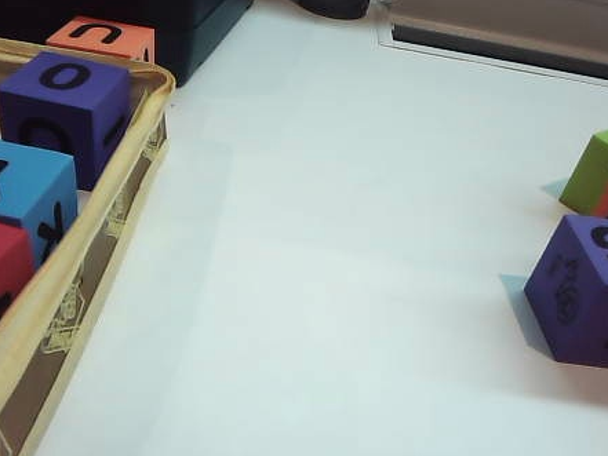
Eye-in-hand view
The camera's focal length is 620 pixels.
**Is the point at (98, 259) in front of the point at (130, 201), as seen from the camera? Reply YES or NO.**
YES

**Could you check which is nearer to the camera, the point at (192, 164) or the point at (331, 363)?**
the point at (331, 363)

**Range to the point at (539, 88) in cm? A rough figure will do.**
58 centimetres

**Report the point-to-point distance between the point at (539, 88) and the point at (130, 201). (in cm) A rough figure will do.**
41 centimetres

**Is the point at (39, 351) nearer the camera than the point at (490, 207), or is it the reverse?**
the point at (39, 351)

